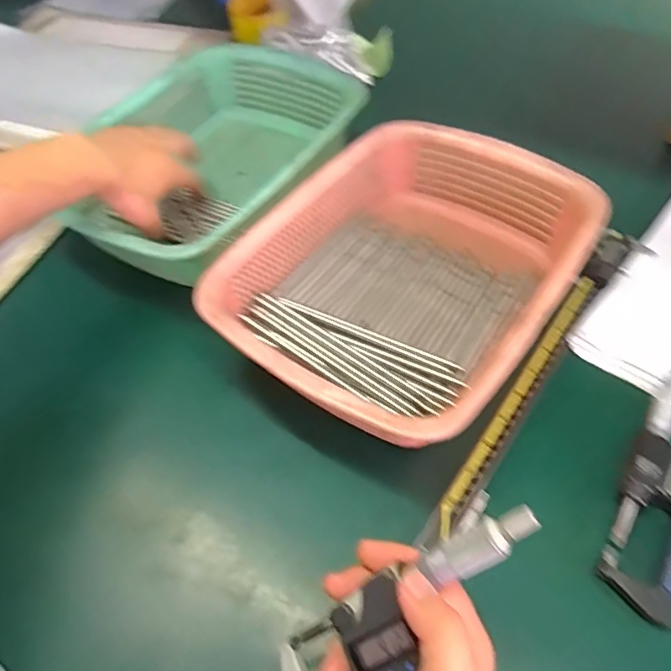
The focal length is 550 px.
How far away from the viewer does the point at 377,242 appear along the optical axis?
50.8 centimetres

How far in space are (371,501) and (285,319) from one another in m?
0.153

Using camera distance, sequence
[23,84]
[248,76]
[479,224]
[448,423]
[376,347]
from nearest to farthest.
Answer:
[448,423] → [376,347] → [479,224] → [248,76] → [23,84]

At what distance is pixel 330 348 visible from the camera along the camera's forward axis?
0.419 metres

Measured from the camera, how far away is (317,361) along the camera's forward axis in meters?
0.407

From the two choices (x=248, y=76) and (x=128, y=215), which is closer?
(x=128, y=215)

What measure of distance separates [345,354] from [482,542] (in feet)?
0.626

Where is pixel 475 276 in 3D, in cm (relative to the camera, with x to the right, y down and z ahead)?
(12.2, -5.1, 47.7)

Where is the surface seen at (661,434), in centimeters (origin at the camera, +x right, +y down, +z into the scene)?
(22.3, 6.8, 37.5)

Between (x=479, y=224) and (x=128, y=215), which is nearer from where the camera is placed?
(x=128, y=215)

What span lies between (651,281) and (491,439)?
22.2 cm

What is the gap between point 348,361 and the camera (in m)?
0.411

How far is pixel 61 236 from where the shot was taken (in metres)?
0.545

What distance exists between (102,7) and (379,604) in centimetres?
94.6

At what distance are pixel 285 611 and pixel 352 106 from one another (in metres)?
0.436

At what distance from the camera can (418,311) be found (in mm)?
456

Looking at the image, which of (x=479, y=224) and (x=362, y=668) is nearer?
(x=362, y=668)

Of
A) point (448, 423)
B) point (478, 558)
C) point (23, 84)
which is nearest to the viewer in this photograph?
point (478, 558)

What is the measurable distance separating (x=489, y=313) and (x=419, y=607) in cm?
26.3

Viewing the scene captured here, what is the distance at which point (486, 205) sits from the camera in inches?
20.24

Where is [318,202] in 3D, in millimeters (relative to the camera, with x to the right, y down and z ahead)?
(-15, -117, 481)

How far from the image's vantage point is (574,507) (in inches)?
17.30

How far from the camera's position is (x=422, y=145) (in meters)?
0.514
